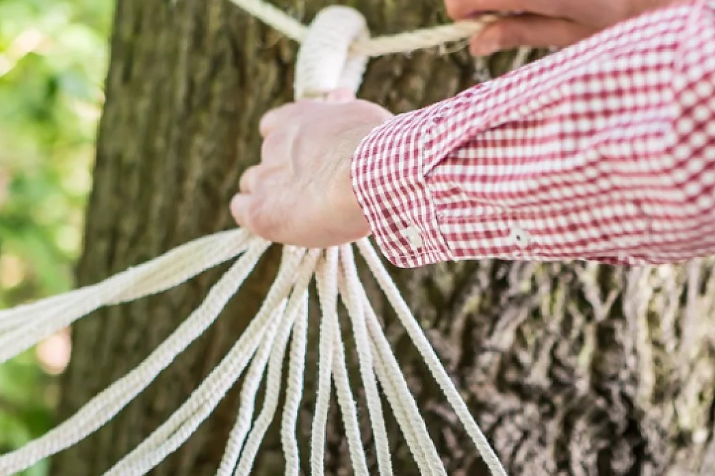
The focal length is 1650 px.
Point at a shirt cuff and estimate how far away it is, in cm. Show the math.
Location: (400, 189)
Endpoints: (391, 119), (408, 267)
Span in pixels = sqrt((408 - 391)^2 + (267 - 119)^2) = 149 px
Actual span ≈ 7.2 cm
Depth = focal length * actual span / span in pixels = 1650 * 7.2 / 149 = 79.7 cm
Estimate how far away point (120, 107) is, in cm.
115.9
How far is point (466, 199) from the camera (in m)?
0.772
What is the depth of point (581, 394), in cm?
104.0
